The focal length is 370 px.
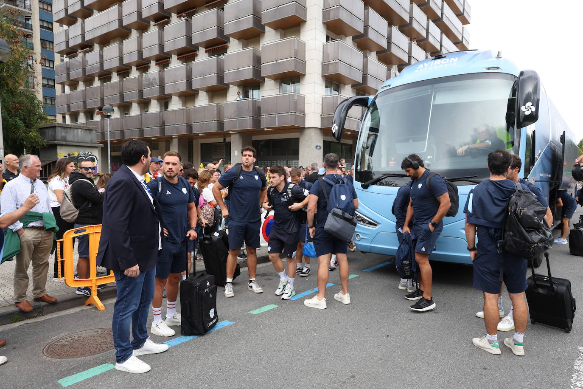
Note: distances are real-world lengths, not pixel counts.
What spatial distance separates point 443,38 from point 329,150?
62.0 feet

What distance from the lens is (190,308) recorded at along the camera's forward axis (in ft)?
12.8

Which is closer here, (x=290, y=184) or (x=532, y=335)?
(x=532, y=335)

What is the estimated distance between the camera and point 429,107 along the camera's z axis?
5891 millimetres

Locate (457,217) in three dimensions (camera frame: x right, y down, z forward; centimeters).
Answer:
(229, 32, 514)

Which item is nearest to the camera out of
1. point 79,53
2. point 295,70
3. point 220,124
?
point 295,70

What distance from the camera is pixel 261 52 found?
24375 mm

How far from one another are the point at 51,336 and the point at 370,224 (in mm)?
4396

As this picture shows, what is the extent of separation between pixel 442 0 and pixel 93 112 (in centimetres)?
3556

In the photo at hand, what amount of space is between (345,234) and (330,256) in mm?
569

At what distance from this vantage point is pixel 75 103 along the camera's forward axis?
37.6 m

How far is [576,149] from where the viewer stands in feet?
43.7

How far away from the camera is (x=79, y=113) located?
38906mm

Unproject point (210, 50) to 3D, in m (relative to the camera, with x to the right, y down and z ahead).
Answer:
(-6.05, -10.75, 27.92)

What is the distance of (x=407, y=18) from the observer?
28594 millimetres

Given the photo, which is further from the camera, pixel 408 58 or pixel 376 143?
pixel 408 58

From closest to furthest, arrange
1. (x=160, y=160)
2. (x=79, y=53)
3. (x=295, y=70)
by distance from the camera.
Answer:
(x=160, y=160), (x=295, y=70), (x=79, y=53)

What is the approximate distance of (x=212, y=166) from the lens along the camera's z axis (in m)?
9.42

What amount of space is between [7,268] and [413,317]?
661 centimetres

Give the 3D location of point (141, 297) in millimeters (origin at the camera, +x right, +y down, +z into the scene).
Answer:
(-1370, 937, 3396)

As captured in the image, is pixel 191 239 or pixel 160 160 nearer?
pixel 191 239

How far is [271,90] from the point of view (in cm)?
2495

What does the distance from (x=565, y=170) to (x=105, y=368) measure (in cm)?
1132
